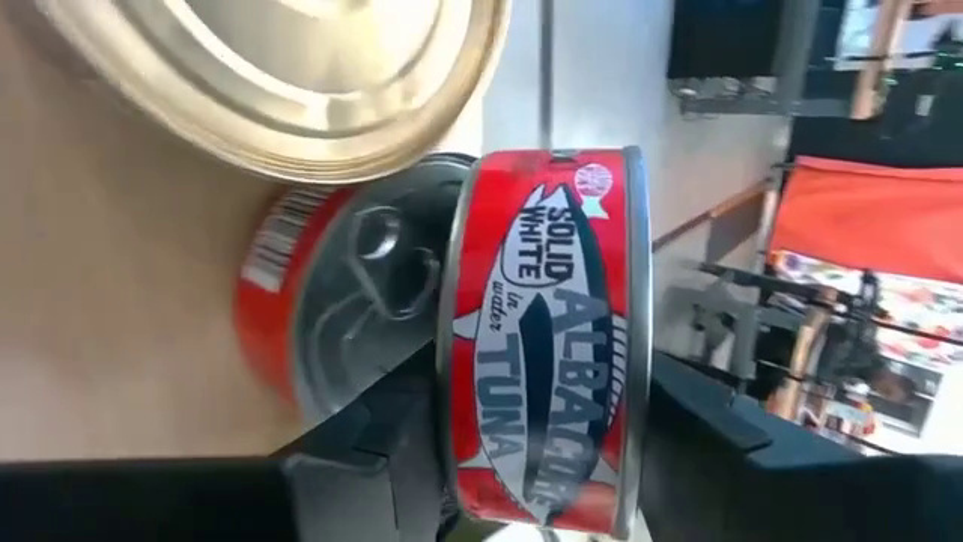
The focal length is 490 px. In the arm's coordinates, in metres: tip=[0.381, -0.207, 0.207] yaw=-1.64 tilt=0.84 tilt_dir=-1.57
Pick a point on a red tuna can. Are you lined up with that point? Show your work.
Red tuna can: at (549, 331)
Spot straight below the gripper: (442, 316)
Offset right in the image ≈ -0.020 m (measured in the arm's xy plane; from this camera angle, the point appears right of the landing spot)
Offset up in the image ≈ 0.018 m (measured in the arm's xy plane; from this camera angle, the point appears below the landing spot)
Image right, in the arm's axes = (cos(yaw), sin(yaw)) = (cos(-1.64), sin(-1.64)) = (-0.069, -0.998)
Image up, in the arm's axes = (-sin(yaw), cos(yaw)) = (0.998, -0.069)
Move = offset right × image right + offset up × image up = -0.020 × (-0.069, -0.998) + 0.018 × (0.998, -0.069) = (0.019, 0.019) m
Target = tip + move = (0.381, -0.207) + (0.019, 0.019) = (0.400, -0.188) m
Length of the move = √(0.019² + 0.019²) = 0.027 m
Lined up (within 0.02 m)? 0.027 ≥ 0.02, so no
